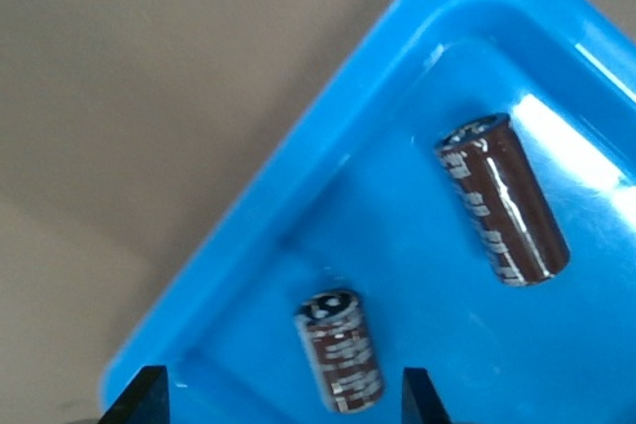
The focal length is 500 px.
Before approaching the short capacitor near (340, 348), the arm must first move 20 millimetres to the right and 4 millimetres up.
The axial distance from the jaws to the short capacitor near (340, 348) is 40 millimetres.
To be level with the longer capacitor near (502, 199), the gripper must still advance 19 millimetres.
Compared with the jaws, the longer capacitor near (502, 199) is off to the right.
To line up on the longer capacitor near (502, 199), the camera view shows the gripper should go up.
